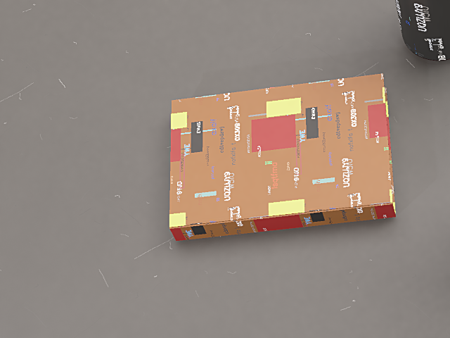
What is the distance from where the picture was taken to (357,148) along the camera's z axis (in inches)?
46.00

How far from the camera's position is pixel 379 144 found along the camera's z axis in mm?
1166

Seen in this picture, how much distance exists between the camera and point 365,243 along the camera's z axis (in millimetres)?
1149

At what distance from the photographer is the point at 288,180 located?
1167mm

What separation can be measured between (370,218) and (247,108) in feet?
0.466

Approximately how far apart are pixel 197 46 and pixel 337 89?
14.7 centimetres

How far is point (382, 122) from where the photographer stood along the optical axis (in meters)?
1.176

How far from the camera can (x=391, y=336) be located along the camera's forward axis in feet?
3.623

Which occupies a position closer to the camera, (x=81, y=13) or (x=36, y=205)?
(x=36, y=205)

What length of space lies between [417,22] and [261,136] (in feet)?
0.507

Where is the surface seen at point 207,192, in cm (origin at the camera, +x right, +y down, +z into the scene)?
(-1.4, 1.9, 117.8)

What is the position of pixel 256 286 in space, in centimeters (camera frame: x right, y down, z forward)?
(2.4, 9.2, 115.1)

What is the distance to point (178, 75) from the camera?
127.1 cm

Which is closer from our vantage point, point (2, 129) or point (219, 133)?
point (219, 133)

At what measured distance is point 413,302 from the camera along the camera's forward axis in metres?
1.115

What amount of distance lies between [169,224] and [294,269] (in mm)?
106
